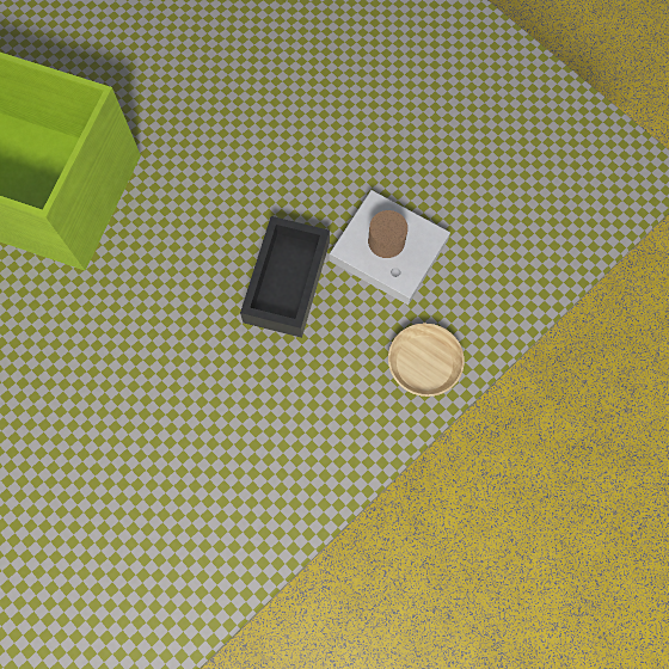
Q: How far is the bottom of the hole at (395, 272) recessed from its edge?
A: 6 millimeters
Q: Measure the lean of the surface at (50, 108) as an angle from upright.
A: 0°
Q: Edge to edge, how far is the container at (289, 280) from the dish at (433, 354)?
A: 79 millimeters
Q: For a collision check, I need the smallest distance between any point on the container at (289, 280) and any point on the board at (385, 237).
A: 5 millimeters
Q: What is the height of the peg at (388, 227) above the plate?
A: 28 millimeters
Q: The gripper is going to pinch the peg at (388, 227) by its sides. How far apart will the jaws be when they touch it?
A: 34 millimeters
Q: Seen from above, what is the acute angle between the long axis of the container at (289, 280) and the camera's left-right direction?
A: 75°
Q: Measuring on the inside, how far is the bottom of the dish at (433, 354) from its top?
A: 12 millimeters
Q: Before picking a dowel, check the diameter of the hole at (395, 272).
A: 9 millimeters
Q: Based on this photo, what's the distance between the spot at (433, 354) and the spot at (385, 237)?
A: 113 millimeters
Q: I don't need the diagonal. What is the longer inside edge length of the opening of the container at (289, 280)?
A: 83 millimeters
